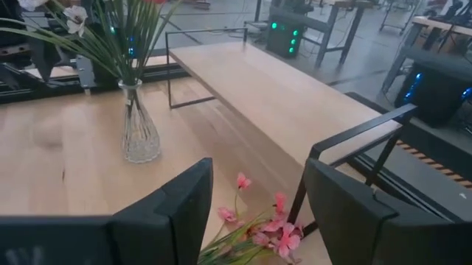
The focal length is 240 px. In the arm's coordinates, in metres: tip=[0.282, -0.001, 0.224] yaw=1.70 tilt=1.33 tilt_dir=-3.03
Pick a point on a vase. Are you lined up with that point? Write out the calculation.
Vase: at (141, 143)
Where the gripper would land if lowered straight down: below the picture
Gap right in the picture ≈ -0.164 m
Gap up in the picture ≈ 0.255 m
Picture right, in the arm's axes = (cos(yaw), sin(yaw)) = (cos(1.70), sin(1.70)) = (-0.129, 0.992)
Picture up, in the arm's axes = (-sin(yaw), cos(yaw)) = (-0.992, -0.129)
Move = gap right × picture right + gap up × picture up = -0.164 × (-0.129, 0.992) + 0.255 × (-0.992, -0.129) = (-0.232, -0.196) m
Target = tip + move = (0.282, -0.001) + (-0.232, -0.196) = (0.050, -0.197) m
Distance to move = √((-0.232)² + (-0.196)²) = 0.304 m
Lined up (within 0.02 m)? 0.304 ≥ 0.02, so no
